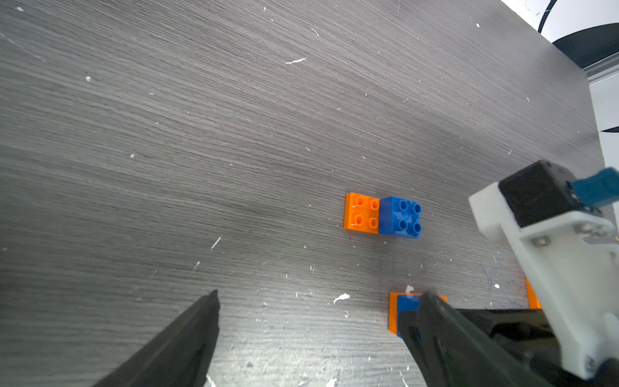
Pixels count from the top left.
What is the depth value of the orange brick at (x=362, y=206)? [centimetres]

20.1

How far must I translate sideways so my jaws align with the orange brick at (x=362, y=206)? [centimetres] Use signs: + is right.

4.6

